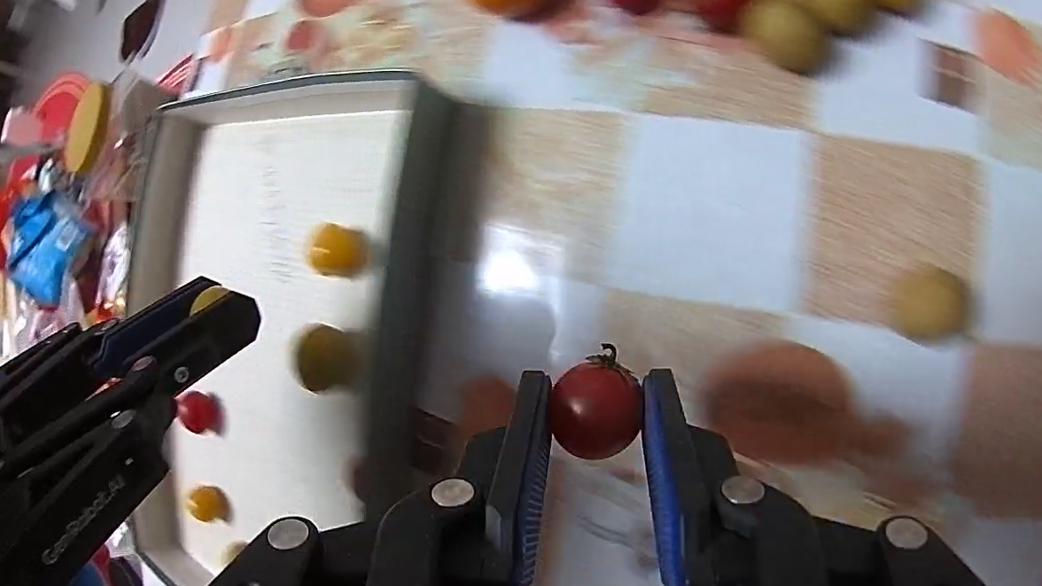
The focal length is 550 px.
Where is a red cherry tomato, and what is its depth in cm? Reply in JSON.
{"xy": [594, 408], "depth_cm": 10.9}
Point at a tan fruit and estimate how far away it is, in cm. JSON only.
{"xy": [781, 24], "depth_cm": 16.3}
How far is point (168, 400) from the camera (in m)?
0.116
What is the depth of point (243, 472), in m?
0.229
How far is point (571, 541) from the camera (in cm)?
18.3
